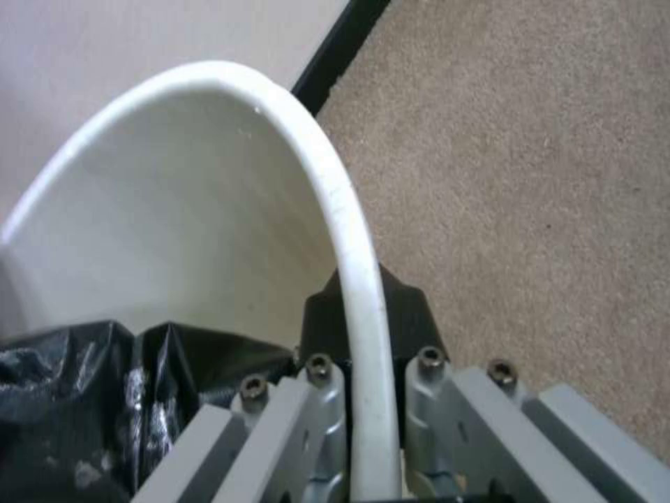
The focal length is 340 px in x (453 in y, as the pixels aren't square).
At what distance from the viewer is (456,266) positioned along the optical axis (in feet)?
1.207

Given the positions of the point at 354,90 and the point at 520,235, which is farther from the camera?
the point at 354,90

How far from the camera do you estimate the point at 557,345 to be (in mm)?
311

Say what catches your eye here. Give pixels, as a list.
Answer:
- trash bag (104, 390)

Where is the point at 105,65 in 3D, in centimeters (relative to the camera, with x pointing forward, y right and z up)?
(34.0, -23.3, 14.5)

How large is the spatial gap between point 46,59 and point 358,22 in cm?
37.8

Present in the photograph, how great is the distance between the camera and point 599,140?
342 millimetres

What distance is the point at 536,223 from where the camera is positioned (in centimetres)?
34.7

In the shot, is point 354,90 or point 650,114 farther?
point 354,90

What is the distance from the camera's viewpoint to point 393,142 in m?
0.440

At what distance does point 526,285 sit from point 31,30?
48.8cm

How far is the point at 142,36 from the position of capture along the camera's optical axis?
0.349 m

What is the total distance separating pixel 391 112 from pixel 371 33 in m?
0.125

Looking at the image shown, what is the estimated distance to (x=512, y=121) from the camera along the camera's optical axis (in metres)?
0.384

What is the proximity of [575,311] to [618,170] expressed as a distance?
0.116 meters

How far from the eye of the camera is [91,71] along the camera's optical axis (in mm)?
334

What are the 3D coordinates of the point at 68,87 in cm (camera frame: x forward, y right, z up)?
(32.7, -26.1, 12.3)

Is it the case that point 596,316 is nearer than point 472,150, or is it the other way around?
point 596,316
